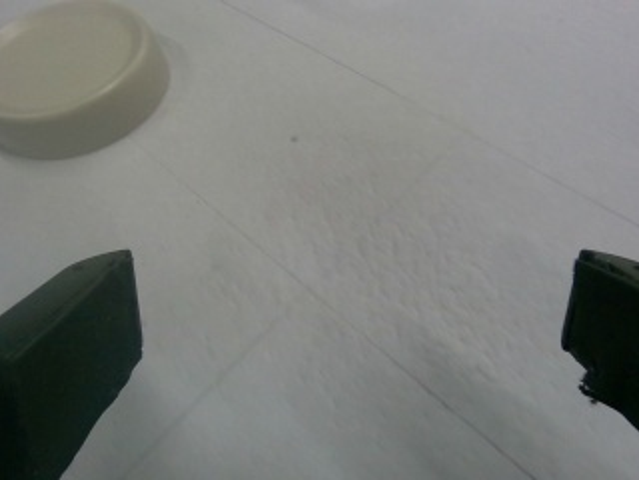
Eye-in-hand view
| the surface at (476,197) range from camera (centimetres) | 16.8 |
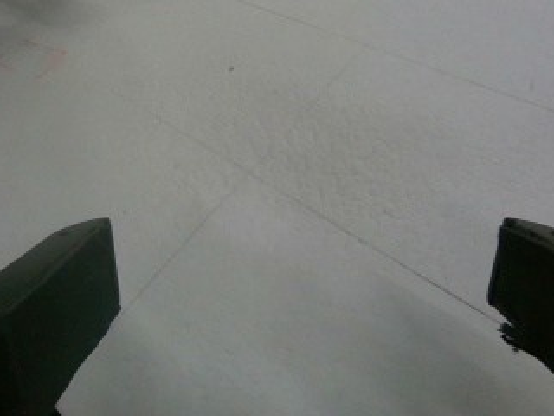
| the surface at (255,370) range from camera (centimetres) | 12.9 |
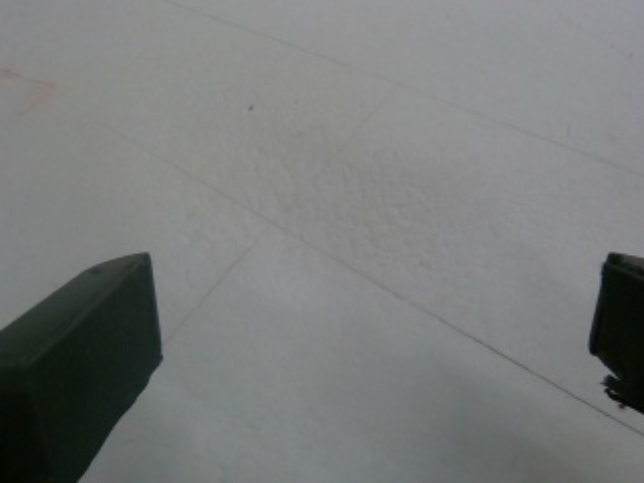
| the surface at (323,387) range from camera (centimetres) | 14.0 |
